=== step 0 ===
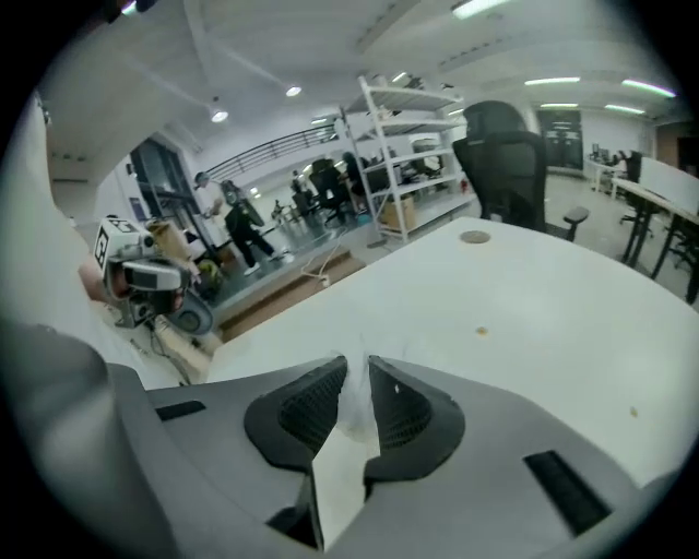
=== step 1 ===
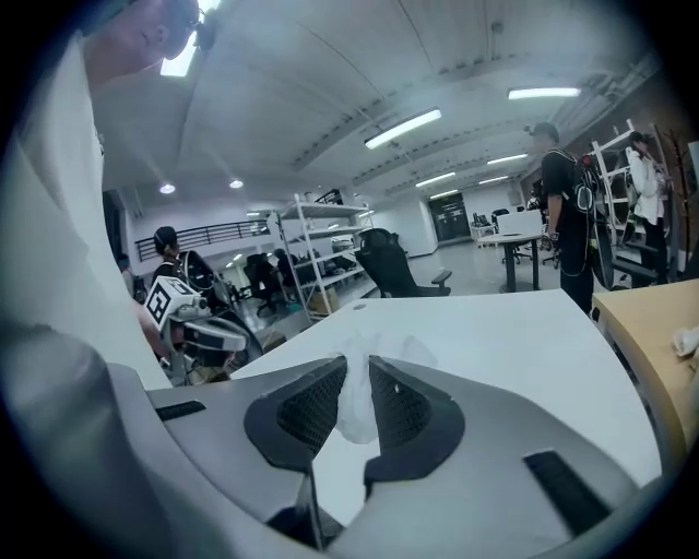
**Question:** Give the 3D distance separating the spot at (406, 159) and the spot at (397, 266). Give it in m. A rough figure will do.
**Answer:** about 3.7 m

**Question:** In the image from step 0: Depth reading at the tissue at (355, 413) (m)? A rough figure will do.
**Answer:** about 0.1 m

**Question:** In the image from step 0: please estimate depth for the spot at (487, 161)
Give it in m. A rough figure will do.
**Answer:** about 0.5 m

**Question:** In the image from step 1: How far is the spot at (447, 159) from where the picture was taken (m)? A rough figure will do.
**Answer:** about 3.6 m

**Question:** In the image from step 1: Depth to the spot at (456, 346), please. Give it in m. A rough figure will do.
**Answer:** about 0.3 m

